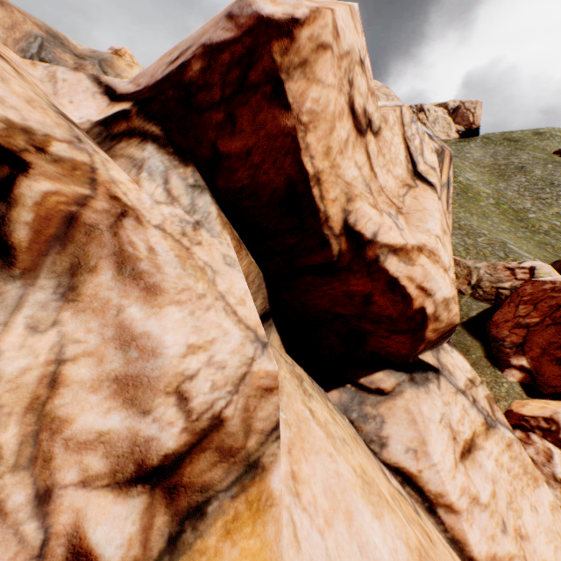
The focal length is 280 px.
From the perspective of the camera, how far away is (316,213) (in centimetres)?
573

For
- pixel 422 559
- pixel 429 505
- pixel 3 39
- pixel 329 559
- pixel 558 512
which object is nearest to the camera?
pixel 329 559

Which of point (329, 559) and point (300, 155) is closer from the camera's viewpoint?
point (329, 559)

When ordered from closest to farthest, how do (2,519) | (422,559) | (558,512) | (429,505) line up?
(2,519), (422,559), (429,505), (558,512)

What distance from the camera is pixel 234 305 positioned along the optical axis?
14.3ft

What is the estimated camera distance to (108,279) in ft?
11.5

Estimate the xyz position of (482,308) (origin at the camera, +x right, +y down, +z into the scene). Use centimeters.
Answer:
(1415, 193, 1964)

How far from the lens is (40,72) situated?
565 cm

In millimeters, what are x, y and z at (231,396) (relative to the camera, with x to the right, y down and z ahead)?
(-669, 1598, 3859)

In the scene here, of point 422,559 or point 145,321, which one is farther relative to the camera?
point 422,559

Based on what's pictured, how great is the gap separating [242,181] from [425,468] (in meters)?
7.92

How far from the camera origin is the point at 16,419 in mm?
2916

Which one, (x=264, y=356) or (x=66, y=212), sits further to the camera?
(x=264, y=356)

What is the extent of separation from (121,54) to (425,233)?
3184cm

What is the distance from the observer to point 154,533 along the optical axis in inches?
126

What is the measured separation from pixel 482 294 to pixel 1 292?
24.9 metres

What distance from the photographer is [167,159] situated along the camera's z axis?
4980mm

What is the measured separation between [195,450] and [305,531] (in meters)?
1.86

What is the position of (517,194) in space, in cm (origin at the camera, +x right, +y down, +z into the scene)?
(3619, -1318, 4281)

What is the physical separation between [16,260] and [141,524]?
10.8ft

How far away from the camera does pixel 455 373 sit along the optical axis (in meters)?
8.45

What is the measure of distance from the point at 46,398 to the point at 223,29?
233 inches

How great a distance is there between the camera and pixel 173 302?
3770 millimetres
